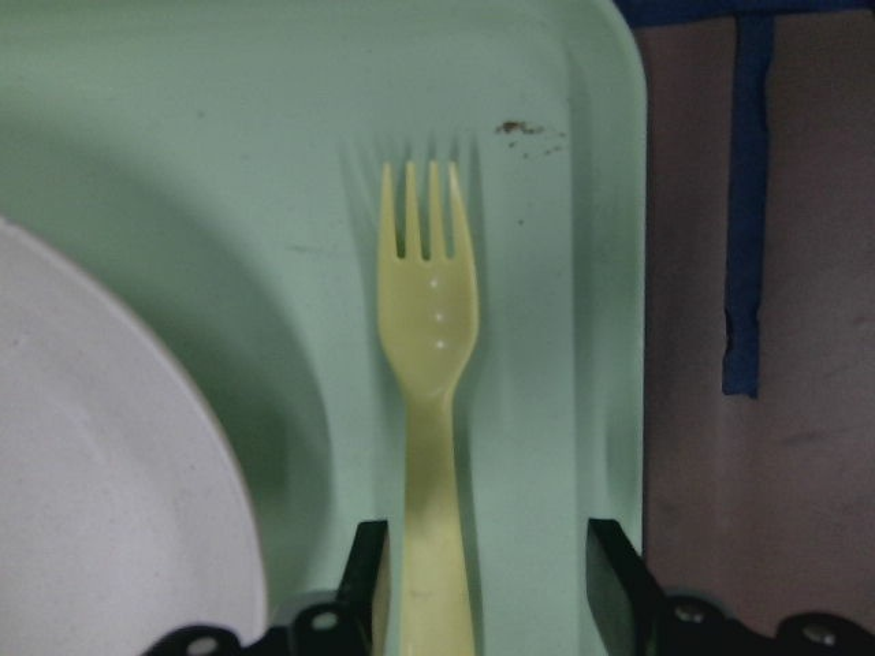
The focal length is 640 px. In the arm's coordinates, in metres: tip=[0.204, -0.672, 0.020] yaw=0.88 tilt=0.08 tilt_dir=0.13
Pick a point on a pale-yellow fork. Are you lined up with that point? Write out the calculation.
Pale-yellow fork: at (431, 330)
Going straight down, the gripper lands at: (477, 519)
Offset right in the image: about -0.012 m
Offset up in the image: about 0.057 m
Image right, in the arm's axes = (cos(yaw), sin(yaw)) = (cos(0.88), sin(0.88)) = (0.637, 0.771)
Image up, in the arm's axes = (-sin(yaw), cos(yaw)) = (-0.771, 0.637)
Move = offset right * image right + offset up * image up = -0.012 * (0.637, 0.771) + 0.057 * (-0.771, 0.637) = (-0.052, 0.027) m
Goal = tip + move = (0.204, -0.672) + (-0.052, 0.027) = (0.152, -0.645) m
Distance to move = sqrt((-0.052)^2 + 0.027^2) = 0.059 m
Lined up (within 0.02 m)? 0.059 >= 0.02, so no
